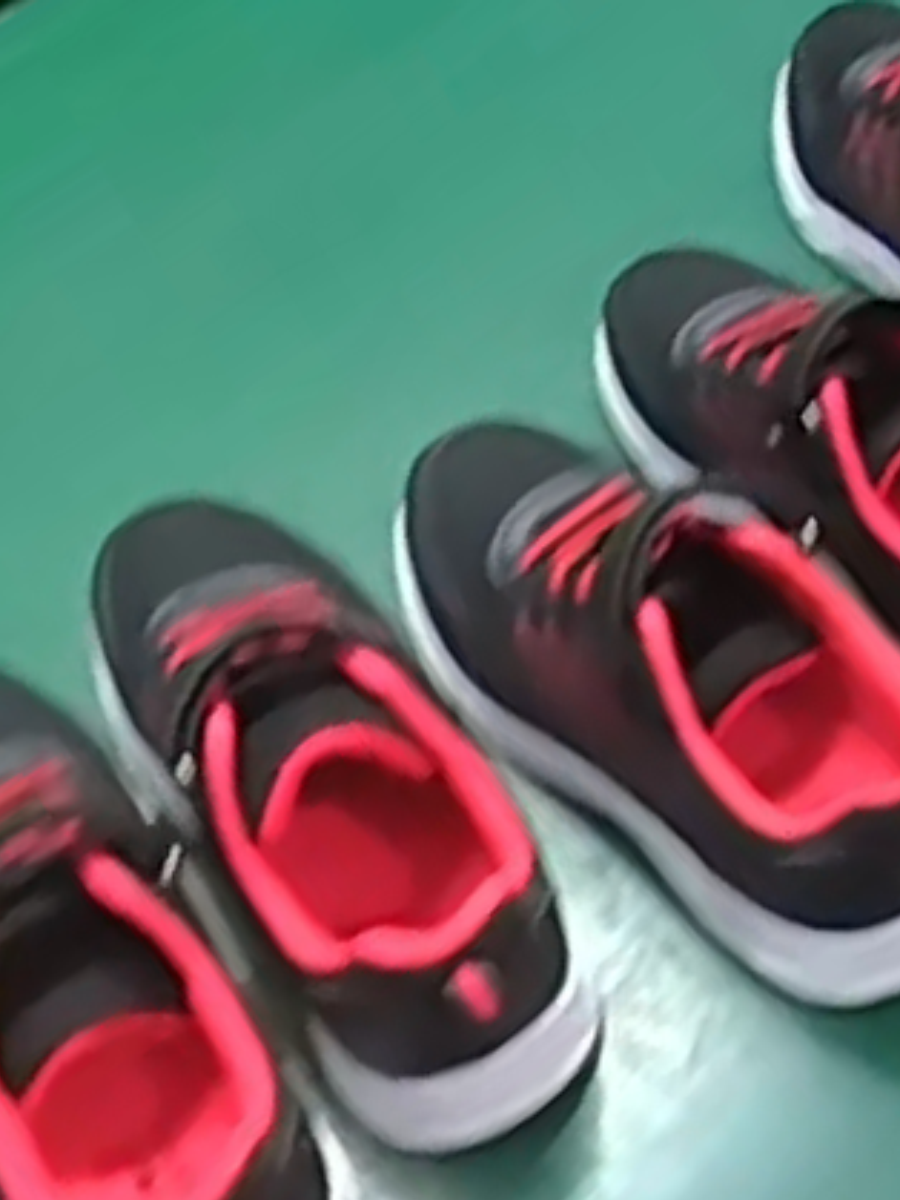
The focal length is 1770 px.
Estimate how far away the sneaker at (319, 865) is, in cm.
52.4
